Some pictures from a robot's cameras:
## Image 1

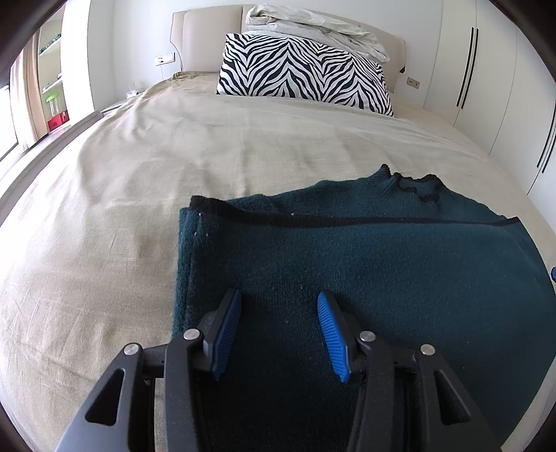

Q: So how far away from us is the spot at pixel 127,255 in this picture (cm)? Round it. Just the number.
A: 12
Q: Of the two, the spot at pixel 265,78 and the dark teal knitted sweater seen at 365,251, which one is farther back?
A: spot at pixel 265,78
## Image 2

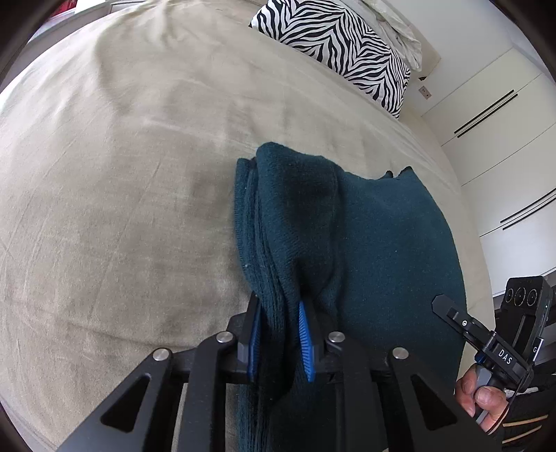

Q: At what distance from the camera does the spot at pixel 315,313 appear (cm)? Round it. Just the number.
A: 10
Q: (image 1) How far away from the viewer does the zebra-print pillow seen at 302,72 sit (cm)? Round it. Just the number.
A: 50
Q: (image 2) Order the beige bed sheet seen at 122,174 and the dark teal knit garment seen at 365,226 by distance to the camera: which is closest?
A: beige bed sheet
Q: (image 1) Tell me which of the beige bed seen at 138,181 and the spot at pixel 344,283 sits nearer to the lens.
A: spot at pixel 344,283
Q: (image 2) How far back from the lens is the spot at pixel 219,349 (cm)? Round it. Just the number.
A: 7
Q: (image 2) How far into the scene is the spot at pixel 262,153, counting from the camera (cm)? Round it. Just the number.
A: 13
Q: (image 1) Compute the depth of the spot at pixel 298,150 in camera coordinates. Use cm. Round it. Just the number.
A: 25
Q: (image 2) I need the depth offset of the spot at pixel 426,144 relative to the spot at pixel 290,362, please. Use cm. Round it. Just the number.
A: 52
